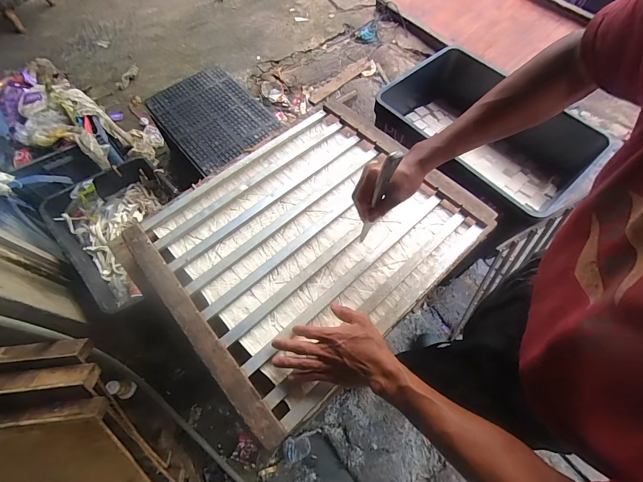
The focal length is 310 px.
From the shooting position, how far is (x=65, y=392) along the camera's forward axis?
692mm

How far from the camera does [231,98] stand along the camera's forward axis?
138.9cm

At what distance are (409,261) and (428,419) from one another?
273 millimetres

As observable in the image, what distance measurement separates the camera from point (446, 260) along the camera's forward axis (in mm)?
596

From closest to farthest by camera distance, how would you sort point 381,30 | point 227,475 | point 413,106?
1. point 227,475
2. point 413,106
3. point 381,30

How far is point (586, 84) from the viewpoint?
395 millimetres

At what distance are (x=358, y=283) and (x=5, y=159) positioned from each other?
5.314 feet

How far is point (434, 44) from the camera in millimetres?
2088

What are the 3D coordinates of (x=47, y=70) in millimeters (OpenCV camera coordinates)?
(-1354, -843, 1546)

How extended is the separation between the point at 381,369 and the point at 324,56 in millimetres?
2188

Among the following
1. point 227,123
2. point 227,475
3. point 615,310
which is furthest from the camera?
point 227,123

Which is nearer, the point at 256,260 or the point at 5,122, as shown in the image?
the point at 256,260

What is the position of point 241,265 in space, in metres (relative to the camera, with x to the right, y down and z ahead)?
(-0.154, 0.047, 0.599)

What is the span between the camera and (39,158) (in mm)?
1341

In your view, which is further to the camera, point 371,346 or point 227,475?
point 227,475

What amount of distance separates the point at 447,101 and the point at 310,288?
3.491 ft

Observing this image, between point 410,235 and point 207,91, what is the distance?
1213 millimetres

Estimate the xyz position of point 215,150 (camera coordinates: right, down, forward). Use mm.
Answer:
(-441, -377, 1298)

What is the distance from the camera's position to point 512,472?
0.33 metres

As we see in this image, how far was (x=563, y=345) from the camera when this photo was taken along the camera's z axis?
30.1 centimetres

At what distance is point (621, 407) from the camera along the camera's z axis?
21.9 cm

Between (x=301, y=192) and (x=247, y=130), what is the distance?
836 mm

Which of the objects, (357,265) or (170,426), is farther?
(170,426)
